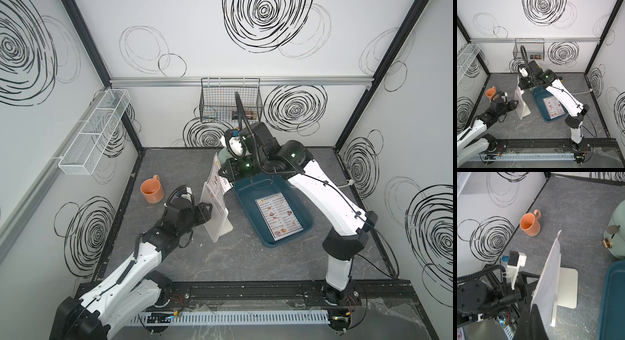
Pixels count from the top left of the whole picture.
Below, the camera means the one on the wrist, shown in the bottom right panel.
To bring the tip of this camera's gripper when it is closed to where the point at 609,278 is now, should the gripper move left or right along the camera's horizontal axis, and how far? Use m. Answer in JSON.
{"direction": "right", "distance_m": 0.241}

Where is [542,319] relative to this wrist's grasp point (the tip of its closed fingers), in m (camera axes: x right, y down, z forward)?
(0.012, 0.023, 0.023)

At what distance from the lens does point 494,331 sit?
494 mm

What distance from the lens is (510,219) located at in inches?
24.42

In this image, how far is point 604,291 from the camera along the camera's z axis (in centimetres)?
31.4

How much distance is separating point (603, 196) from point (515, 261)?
0.488m

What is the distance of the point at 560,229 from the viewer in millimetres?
497

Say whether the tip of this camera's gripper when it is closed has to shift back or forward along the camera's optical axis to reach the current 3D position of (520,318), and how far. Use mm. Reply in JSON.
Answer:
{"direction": "back", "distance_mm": 22}

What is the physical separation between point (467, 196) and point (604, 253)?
63.2cm

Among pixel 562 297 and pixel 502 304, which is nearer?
pixel 502 304

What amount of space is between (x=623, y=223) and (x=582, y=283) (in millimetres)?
233

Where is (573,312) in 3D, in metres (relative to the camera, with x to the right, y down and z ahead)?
(0.125, 0.208, 0.390)

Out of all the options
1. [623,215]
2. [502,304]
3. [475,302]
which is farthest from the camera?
[623,215]

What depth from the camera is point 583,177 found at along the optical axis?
53.2 cm

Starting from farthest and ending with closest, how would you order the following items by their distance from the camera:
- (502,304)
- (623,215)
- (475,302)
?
(623,215), (502,304), (475,302)

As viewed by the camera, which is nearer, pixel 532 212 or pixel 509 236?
pixel 532 212

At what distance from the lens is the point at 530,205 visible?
26.56 inches

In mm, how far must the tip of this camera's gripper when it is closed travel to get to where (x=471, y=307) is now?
145

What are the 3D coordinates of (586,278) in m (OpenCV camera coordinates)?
(0.180, 0.086, 0.403)

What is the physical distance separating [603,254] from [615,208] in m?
0.188

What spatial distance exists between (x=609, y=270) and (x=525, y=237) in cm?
42.7

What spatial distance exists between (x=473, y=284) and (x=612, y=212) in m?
0.547

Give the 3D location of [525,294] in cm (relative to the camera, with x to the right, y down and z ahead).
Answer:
(-4.1, 9.4, 24.1)

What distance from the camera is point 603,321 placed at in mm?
338

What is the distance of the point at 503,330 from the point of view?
0.474 meters

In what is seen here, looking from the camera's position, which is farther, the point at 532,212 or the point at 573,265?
the point at 532,212

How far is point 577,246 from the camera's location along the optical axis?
447mm
